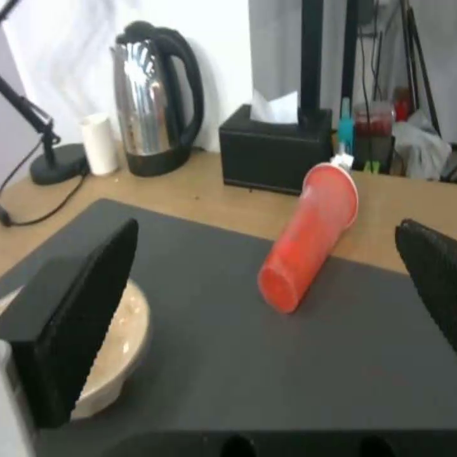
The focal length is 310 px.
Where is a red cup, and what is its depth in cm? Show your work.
Location: (327, 208)
Edges: (286, 227), (331, 249)
Size in pixels = sqrt((331 - 286)^2 + (249 - 227)^2) = 50 px
Real size: about 6.8 cm
Depth = focal length * real size / size in pixels = 310 * 6.8 / 50 = 42.2 cm
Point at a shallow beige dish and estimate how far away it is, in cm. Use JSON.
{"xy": [124, 343], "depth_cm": 32.1}
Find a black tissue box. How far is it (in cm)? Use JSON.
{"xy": [264, 156], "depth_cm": 58.8}
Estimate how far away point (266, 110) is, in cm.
61.3
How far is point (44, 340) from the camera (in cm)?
7.0
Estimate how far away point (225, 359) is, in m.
0.360
